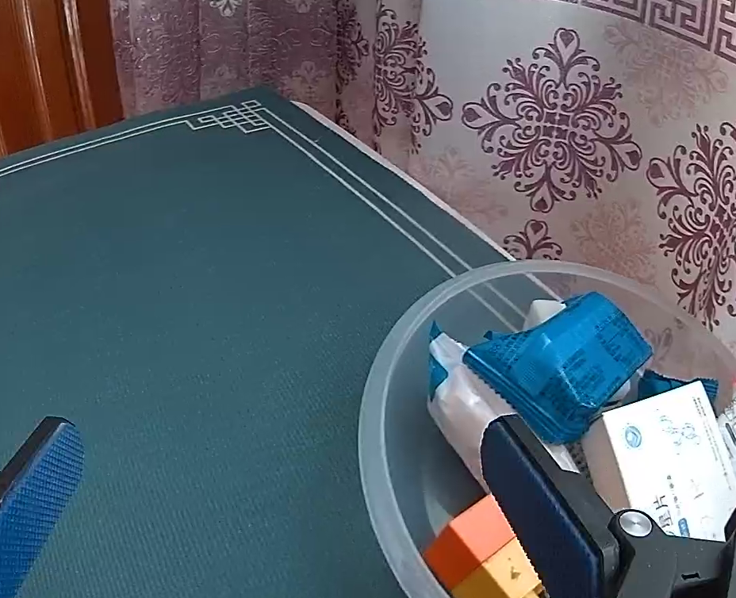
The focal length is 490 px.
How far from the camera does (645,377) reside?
0.767 ft

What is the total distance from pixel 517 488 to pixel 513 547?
68mm

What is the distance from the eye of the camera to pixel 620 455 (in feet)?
0.489

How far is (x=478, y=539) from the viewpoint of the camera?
14.7 cm

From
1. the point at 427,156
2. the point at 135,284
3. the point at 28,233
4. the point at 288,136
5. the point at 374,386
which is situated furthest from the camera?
the point at 288,136

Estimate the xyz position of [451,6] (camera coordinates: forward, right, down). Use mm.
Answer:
(289, 65, -197)

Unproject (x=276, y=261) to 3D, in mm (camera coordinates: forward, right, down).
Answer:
(299, -57, -23)

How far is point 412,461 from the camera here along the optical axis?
0.194m

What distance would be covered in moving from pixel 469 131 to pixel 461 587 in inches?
11.74

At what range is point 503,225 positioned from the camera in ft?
1.287

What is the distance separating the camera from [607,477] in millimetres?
152

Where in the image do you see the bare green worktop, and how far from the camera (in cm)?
(163, 277), 27.7 cm

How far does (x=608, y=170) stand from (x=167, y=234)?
324 mm

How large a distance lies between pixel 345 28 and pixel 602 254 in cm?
36.2

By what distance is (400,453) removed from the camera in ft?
0.605

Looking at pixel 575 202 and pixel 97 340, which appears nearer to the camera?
pixel 97 340

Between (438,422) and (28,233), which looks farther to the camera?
(28,233)

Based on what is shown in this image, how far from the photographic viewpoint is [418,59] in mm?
339
